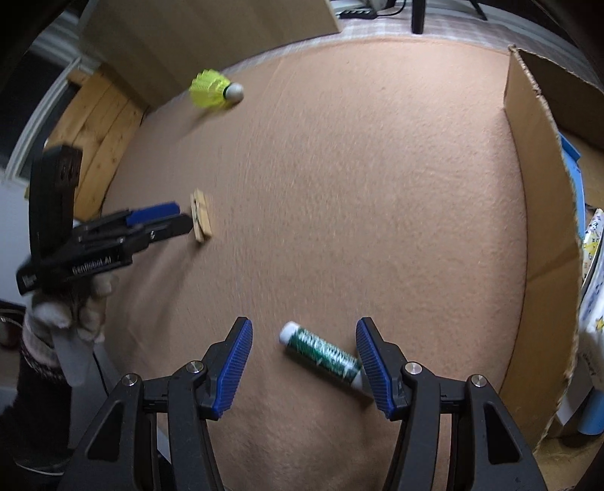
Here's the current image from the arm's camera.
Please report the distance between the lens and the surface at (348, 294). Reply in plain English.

From where the picture was taken, the surface at (348, 294) is about 0.136 metres away.

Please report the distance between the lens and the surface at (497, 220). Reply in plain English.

From where the picture was taken, the surface at (497, 220) is about 0.103 metres away.

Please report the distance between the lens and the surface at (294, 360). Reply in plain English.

From where the picture was taken, the surface at (294, 360) is about 0.142 metres away.

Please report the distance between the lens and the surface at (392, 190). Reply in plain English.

From where the picture was taken, the surface at (392, 190) is about 0.137 metres away.

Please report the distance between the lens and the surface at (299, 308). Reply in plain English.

From where the picture was taken, the surface at (299, 308) is about 0.148 metres away.

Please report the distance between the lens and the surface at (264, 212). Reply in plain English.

From where the picture was taken, the surface at (264, 212) is about 0.178 metres away.

